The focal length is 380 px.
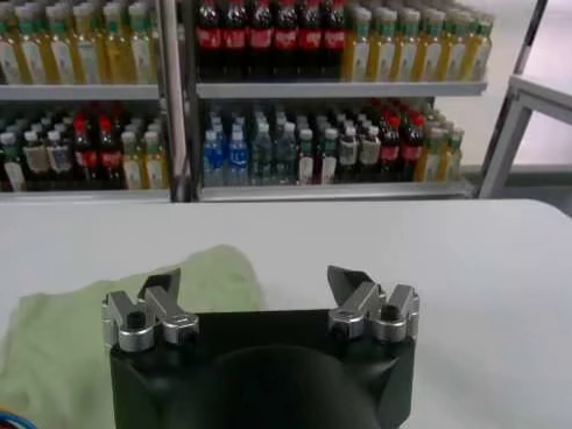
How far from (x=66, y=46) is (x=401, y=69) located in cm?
93.4

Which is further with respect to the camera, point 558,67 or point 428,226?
point 558,67

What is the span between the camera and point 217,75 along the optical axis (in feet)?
3.552

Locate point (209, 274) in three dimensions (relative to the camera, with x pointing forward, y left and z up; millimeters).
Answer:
(289, 59, -46)

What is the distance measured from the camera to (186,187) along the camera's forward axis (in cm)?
113.5

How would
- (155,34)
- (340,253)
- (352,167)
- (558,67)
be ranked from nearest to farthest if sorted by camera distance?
(340,253)
(155,34)
(352,167)
(558,67)

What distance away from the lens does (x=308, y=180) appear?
124.5 cm

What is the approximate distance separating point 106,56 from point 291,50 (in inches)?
20.42

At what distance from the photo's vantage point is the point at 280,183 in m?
1.252

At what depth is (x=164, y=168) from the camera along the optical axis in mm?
1187

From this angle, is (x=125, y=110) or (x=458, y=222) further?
(x=125, y=110)

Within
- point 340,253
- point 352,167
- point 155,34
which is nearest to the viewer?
point 340,253

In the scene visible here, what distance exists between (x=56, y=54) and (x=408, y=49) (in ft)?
3.182

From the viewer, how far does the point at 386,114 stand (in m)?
1.273

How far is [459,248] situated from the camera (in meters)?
0.342

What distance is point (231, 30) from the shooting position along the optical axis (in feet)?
3.382

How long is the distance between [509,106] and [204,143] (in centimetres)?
87.1

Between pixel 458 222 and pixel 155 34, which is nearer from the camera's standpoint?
pixel 458 222

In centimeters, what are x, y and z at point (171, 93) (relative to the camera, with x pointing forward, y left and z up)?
(99.8, 30.5, 32.1)

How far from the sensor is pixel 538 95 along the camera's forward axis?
91.3 cm

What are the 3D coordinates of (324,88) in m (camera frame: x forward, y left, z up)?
(1.093, -0.107, 0.359)

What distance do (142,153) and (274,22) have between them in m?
0.548

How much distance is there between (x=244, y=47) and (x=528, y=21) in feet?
2.470
